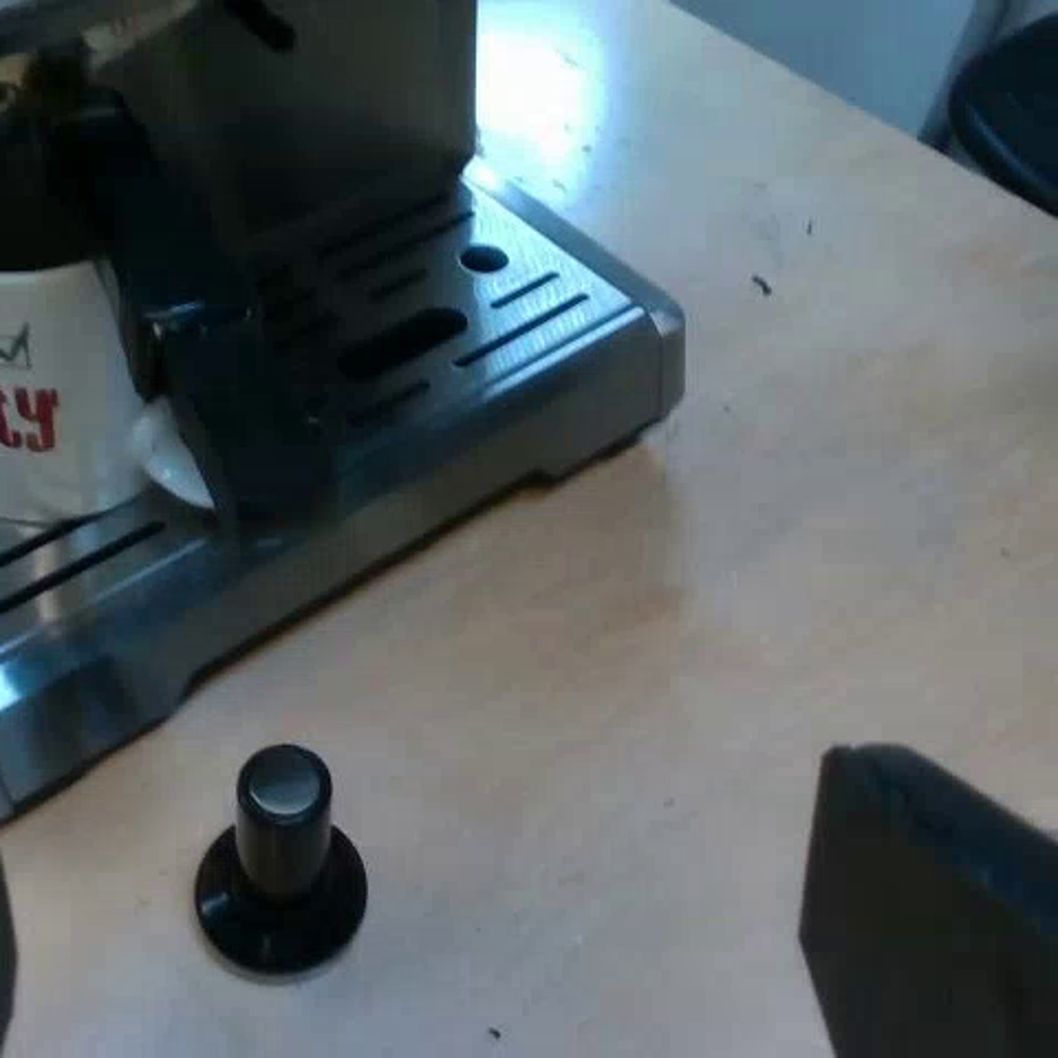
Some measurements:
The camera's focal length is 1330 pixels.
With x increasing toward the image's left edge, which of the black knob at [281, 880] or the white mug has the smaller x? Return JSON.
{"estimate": "the black knob"}
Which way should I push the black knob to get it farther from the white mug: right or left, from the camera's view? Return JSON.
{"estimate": "right"}
